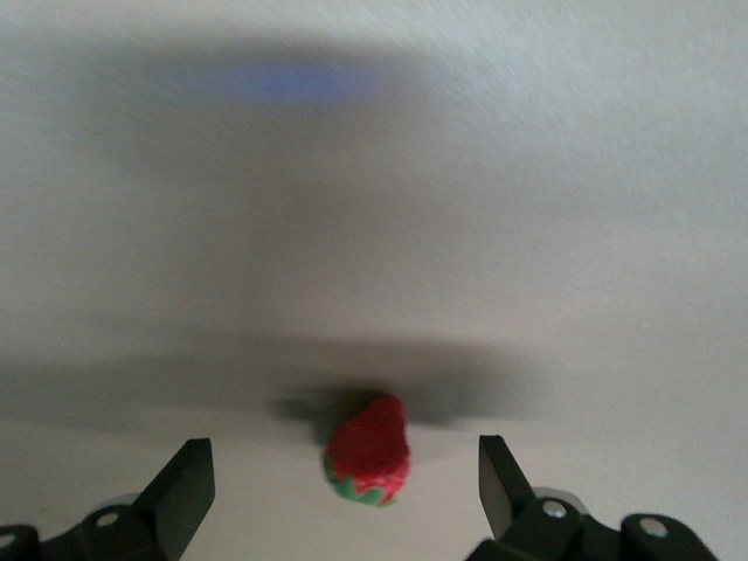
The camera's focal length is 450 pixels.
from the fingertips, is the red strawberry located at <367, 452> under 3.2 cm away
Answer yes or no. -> yes
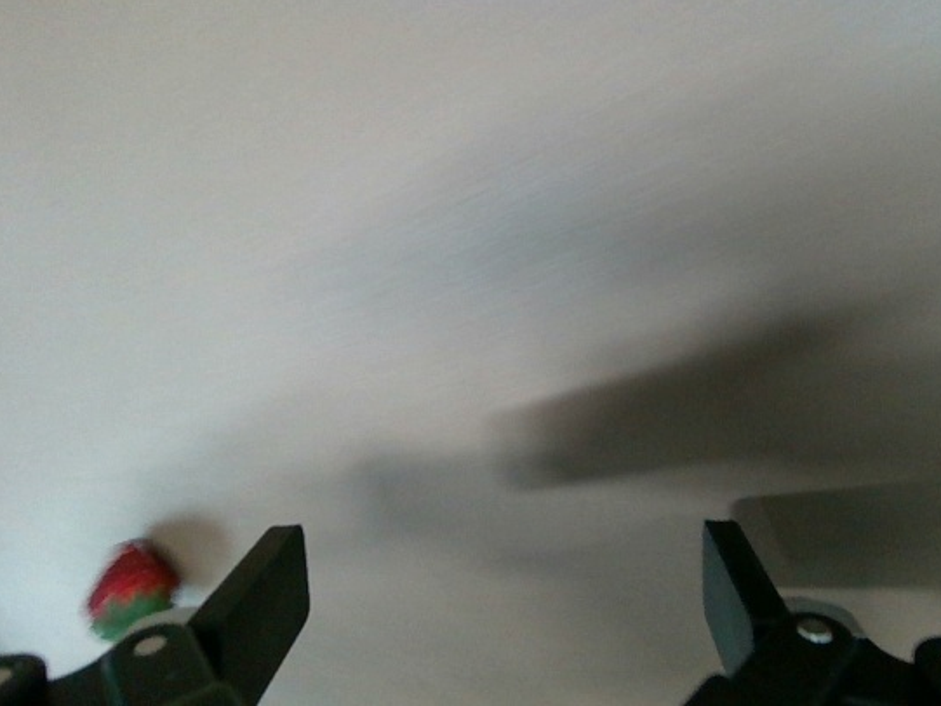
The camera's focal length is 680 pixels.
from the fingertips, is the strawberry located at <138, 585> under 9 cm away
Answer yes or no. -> no
